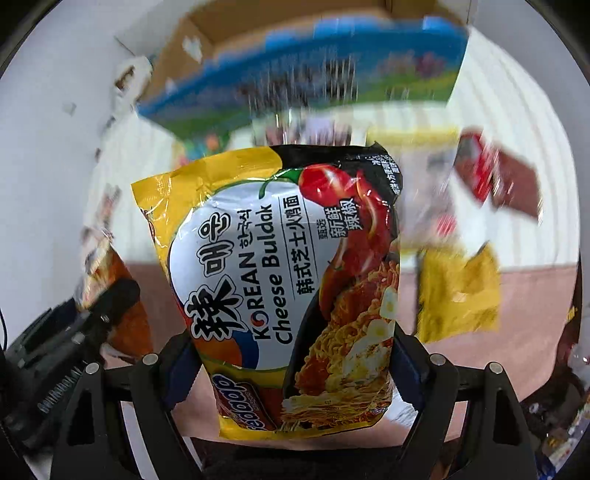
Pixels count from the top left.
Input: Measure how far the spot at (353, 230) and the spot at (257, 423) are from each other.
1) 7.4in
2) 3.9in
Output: 2)
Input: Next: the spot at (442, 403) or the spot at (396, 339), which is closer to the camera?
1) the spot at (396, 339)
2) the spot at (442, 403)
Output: 2)
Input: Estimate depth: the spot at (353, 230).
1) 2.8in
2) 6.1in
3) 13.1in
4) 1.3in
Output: 1)
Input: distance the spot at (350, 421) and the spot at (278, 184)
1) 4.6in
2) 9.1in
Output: 1)
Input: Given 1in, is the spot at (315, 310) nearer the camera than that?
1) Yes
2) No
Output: 2)
